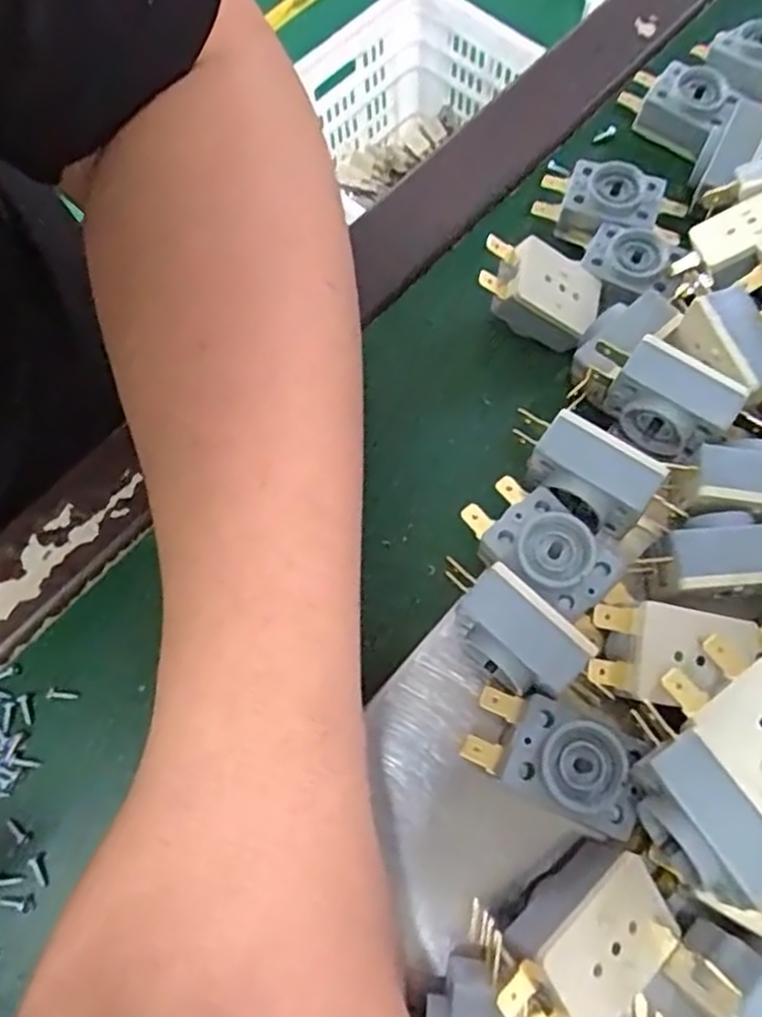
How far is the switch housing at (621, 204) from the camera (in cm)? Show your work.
Edges: (532, 214), (666, 180)
Real span ≈ 5.6 cm
Apparent span = √((666 - 532)² + (214 - 180)²) = 138 px
Focal length ≈ 720 px
Distance = focal length · real span / apparent span = 720 · 5.6 / 138 = 29.2 cm
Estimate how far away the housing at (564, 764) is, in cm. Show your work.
Edges: (468, 736), (635, 824)
Real span ≈ 5.2 cm
Apparent span = √((635 - 468)² + (824 - 736)²) = 189 px
Distance = focal length · real span / apparent span = 720 · 5.2 / 189 = 19.8 cm
